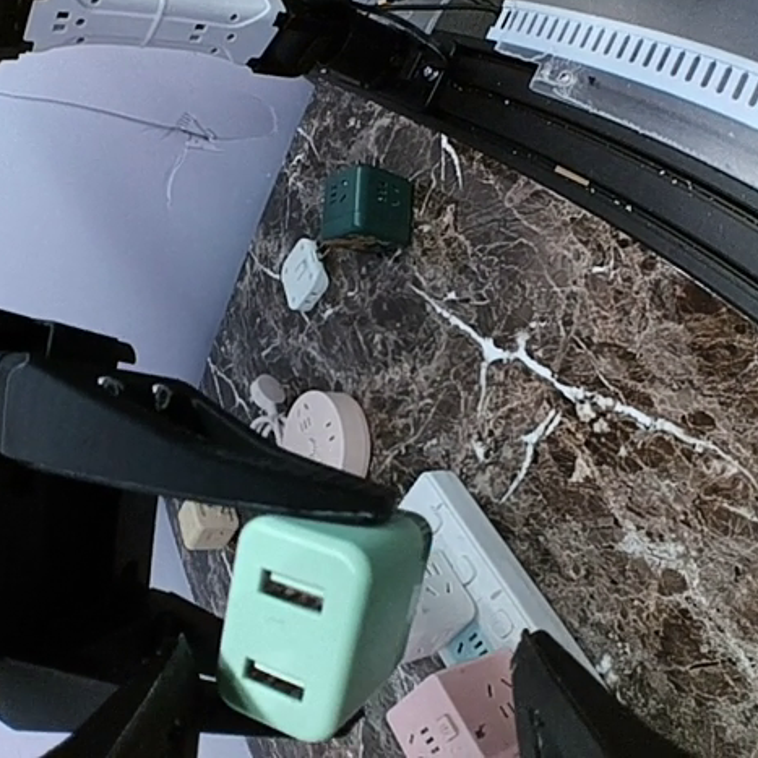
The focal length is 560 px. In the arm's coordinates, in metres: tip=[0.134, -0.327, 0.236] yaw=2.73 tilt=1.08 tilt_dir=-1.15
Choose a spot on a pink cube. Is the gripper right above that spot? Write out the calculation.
Pink cube: at (458, 716)
Spot straight below the gripper: (359, 665)
Offset right in the picture: about -0.104 m, after correcting for the viewing angle (in raw pixels, the point is right of the landing spot)
Offset up in the picture: about -0.084 m
Picture right, in the arm's axes = (cos(yaw), sin(yaw)) = (cos(2.73), sin(2.73)) = (-0.916, 0.400)
Picture up, in the arm's axes = (-sin(yaw), cos(yaw)) = (-0.400, -0.916)
Move = offset right * picture right + offset up * picture up = -0.104 * (-0.916, 0.400) + (-0.084) * (-0.400, -0.916) = (0.129, 0.035) m
New position = tip + move = (0.134, -0.327) + (0.129, 0.035) = (0.263, -0.292) m
Distance to move = sqrt(0.129^2 + 0.035^2) = 0.134 m
Lined up (within 0.02 m)? 0.134 >= 0.02, so no
